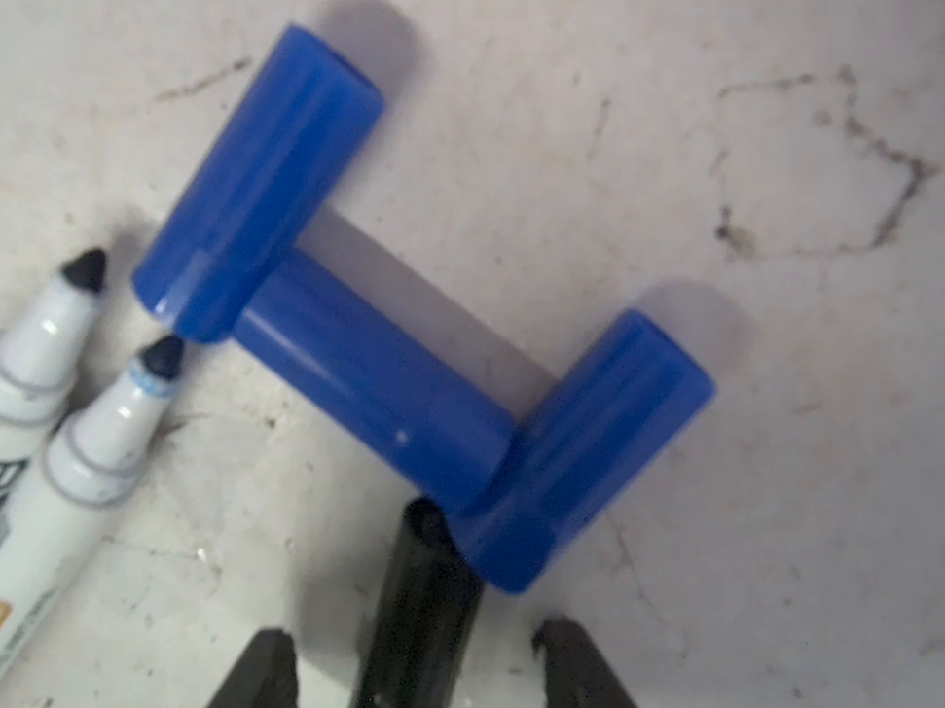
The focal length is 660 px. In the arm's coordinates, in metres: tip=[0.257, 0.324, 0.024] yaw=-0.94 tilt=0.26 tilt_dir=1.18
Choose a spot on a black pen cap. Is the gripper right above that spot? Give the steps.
Black pen cap: at (411, 681)
Spot straight below the gripper: (404, 659)
Offset right in the image ≈ 0.002 m
Offset up in the image ≈ 0.002 m
Image right, in the arm's axes = (cos(yaw), sin(yaw)) = (cos(-0.94), sin(-0.94)) = (0.590, -0.808)
Image up, in the arm's axes = (-sin(yaw), cos(yaw)) = (0.808, 0.590)
Move = offset right * image right + offset up * image up = 0.002 * (0.590, -0.808) + 0.002 * (0.808, 0.590) = (0.003, 0.000) m
Goal = tip + move = (0.257, 0.324) + (0.003, 0.000) = (0.260, 0.324) m
Distance to move = sqrt(0.003^2 + 0.000^2) = 0.003 m
Lined up (within 0.02 m)? 0.003 < 0.02, so yes
